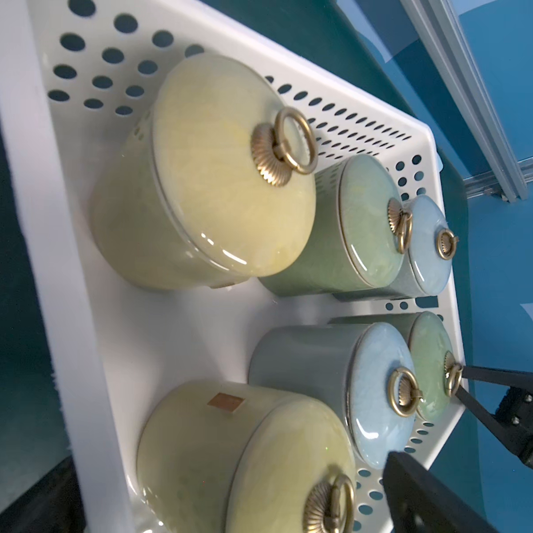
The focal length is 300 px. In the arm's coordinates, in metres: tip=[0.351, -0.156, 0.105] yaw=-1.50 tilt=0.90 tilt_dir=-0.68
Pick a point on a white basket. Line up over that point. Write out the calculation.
White basket: pixel (133, 341)
Where the gripper would land: (136, 407)
Offset right in the image ~ -0.003 m
Offset up in the image ~ 0.033 m
Image right, in the arm's axes = (cos(yaw), sin(yaw)) = (cos(-1.50), sin(-1.50)) = (0.071, -0.997)
Image up, in the arm's axes = (-sin(yaw), cos(yaw)) = (0.997, 0.071)
Move = offset right * image right + offset up * image up = -0.003 * (0.071, -0.997) + 0.033 * (0.997, 0.071) = (0.033, 0.005) m
Target = tip + move = (0.351, -0.156) + (0.033, 0.005) = (0.384, -0.151) m
Distance to move = sqrt(0.033**2 + 0.005**2) = 0.033 m
Lined up to begin with (within 0.02 m)? 0.033 >= 0.02, so no
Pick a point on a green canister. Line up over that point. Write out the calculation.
Green canister: pixel (352, 254)
Where the gripper would land: (136, 407)
Offset right in the image ~ 0.086 m
Offset up in the image ~ 0.077 m
Image right, in the arm's axes = (cos(yaw), sin(yaw)) = (cos(-1.50), sin(-1.50)) = (0.071, -0.997)
Image up, in the arm's axes = (-sin(yaw), cos(yaw)) = (0.997, 0.071)
Move = offset right * image right + offset up * image up = 0.086 * (0.071, -0.997) + 0.077 * (0.997, 0.071) = (0.083, -0.080) m
Target = tip + move = (0.351, -0.156) + (0.083, -0.080) = (0.434, -0.236) m
Distance to move = sqrt(0.083**2 + (-0.080)**2) = 0.115 m
Lined up to begin with (within 0.02 m)? 0.115 >= 0.02, so no
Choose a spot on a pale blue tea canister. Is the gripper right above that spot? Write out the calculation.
Pale blue tea canister: pixel (347, 365)
Where the gripper would land: (136, 407)
Offset right in the image ~ 0.084 m
Offset up in the image ~ 0.021 m
Image right, in the arm's axes = (cos(yaw), sin(yaw)) = (cos(-1.50), sin(-1.50)) = (0.071, -0.997)
Image up, in the arm's axes = (-sin(yaw), cos(yaw)) = (0.997, 0.071)
Move = offset right * image right + offset up * image up = 0.084 * (0.071, -0.997) + 0.021 * (0.997, 0.071) = (0.027, -0.082) m
Target = tip + move = (0.351, -0.156) + (0.027, -0.082) = (0.378, -0.238) m
Distance to move = sqrt(0.027**2 + (-0.082)**2) = 0.086 m
Lined up (within 0.02 m)? 0.086 >= 0.02, so no
